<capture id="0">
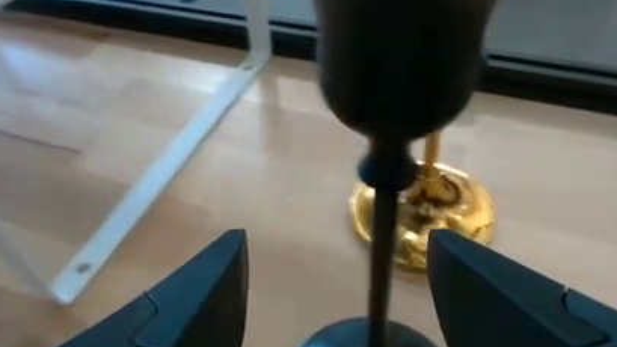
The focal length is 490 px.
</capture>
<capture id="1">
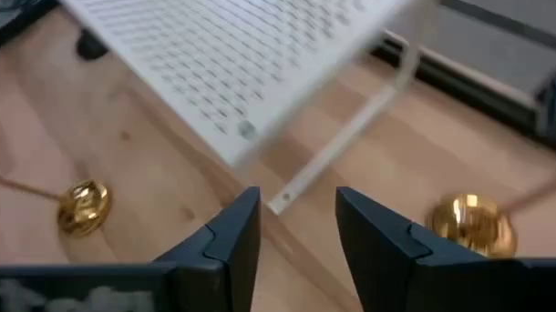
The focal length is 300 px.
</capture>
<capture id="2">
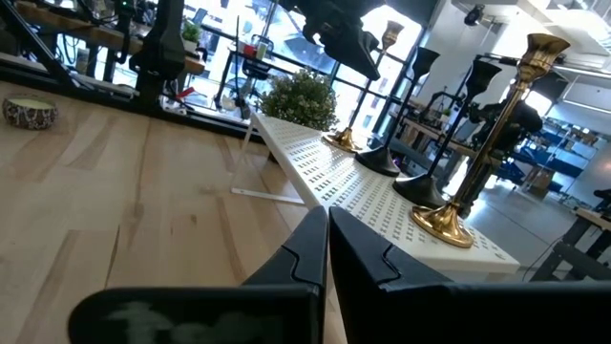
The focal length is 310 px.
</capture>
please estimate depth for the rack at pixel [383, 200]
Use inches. The distance between the camera and the rack at pixel [383, 200] comes out to 13.0 inches.
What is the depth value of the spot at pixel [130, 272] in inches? The range from the camera to the spot at pixel [130, 272] is 11.5 inches.
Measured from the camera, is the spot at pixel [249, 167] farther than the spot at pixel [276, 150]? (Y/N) Y
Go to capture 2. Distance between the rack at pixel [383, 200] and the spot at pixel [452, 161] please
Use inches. A straight line from the rack at pixel [383, 200] to the spot at pixel [452, 161] would be 97.9 inches long.
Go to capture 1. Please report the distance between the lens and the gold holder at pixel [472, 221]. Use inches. The range from the camera to the gold holder at pixel [472, 221] is 9.5 inches.
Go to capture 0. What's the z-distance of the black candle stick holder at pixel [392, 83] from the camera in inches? The black candle stick holder at pixel [392, 83] has a depth from the camera of 3.2 inches.
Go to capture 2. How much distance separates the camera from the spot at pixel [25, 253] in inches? The spot at pixel [25, 253] has a depth from the camera of 10.5 inches.
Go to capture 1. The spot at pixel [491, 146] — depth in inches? The estimated depth of the spot at pixel [491, 146] from the camera is 10.8 inches.
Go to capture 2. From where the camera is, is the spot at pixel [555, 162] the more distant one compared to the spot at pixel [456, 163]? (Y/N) Y
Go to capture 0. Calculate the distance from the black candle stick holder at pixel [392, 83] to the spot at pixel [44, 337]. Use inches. Measured in 3D, the distance from the black candle stick holder at pixel [392, 83] to the spot at pixel [44, 337] is 7.7 inches.
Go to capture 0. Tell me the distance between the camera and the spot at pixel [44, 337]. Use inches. From where the picture was taken, the spot at pixel [44, 337] is about 8.1 inches away.
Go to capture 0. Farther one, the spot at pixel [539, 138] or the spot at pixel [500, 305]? Given the spot at pixel [539, 138] and the spot at pixel [500, 305], the farther one from the lens is the spot at pixel [539, 138].
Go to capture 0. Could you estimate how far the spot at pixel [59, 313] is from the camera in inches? The spot at pixel [59, 313] lies at roughly 8.4 inches from the camera.
